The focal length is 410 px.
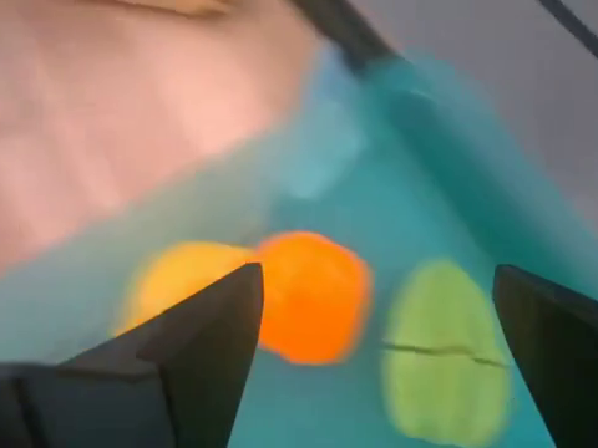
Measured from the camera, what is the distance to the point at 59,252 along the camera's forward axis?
213 millimetres

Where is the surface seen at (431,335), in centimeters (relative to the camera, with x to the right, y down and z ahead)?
(5.4, 4.6, 16.1)

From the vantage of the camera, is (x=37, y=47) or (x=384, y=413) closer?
(x=384, y=413)

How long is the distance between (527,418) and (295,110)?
200 mm

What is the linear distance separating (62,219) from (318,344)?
5.83 inches

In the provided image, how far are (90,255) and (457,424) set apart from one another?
0.188m

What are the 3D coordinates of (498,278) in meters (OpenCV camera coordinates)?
(0.051, 0.014, 0.099)

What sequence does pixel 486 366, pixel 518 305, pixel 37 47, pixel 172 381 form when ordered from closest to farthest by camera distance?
pixel 172 381
pixel 518 305
pixel 486 366
pixel 37 47

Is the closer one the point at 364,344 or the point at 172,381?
the point at 172,381

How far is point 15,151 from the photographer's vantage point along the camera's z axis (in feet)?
0.730

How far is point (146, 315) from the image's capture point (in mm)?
163

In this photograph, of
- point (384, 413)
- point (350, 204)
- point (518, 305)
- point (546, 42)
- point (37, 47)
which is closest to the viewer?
point (518, 305)

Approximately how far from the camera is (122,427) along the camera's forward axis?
53 mm

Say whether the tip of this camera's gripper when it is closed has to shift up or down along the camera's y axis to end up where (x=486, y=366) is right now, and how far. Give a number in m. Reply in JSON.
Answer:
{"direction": "down", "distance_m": 0.038}

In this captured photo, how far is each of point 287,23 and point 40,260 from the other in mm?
193

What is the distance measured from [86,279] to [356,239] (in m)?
0.137

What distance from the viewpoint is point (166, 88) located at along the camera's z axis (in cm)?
23.7

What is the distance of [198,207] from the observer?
0.222m

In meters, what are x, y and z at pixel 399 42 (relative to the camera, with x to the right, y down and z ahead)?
(0.065, -0.118, 0.256)

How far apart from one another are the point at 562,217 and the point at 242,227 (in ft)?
0.488

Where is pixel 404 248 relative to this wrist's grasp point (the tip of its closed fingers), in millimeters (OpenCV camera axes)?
(36, -5, 103)

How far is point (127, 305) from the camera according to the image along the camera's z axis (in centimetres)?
20.1

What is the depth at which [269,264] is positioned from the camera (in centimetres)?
16.4

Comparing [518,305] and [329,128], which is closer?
[518,305]

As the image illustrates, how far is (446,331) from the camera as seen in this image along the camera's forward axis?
0.160 metres

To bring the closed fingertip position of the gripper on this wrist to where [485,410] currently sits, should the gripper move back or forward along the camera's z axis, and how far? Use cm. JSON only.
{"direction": "forward", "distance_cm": 4.1}

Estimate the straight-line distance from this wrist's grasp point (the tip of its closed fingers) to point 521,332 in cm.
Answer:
3.7
